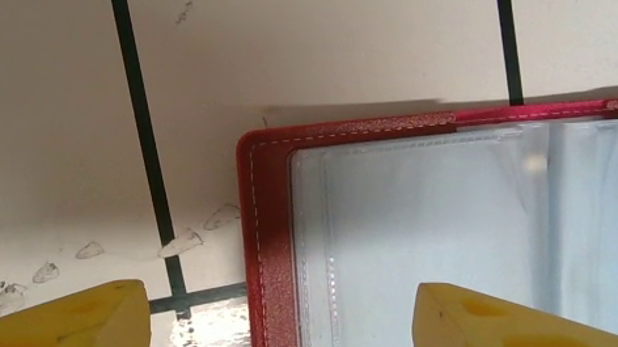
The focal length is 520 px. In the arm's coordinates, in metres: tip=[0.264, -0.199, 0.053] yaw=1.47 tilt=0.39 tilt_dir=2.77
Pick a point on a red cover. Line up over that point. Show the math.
Red cover: at (263, 153)
Where the gripper would land: (262, 233)
Error right in the image ≈ 0.001 m
Error up in the image ≈ 0.021 m
Image right, in the arm's axes = (cos(yaw), sin(yaw)) = (cos(1.47), sin(1.47)) = (0.101, 0.995)
Image up, in the arm's axes = (-sin(yaw), cos(yaw)) = (-0.995, 0.101)
Move = error right · image right + error up · image up = 0.001 · (0.101, 0.995) + 0.021 · (-0.995, 0.101) = (-0.021, 0.003) m
Target = tip + move = (0.264, -0.199) + (-0.021, 0.003) = (0.243, -0.196) m
Length of the move = √((-0.021)² + 0.003²) = 0.021 m
Lined up before moving (within 0.02 m)? 0.021 ≥ 0.02, so no
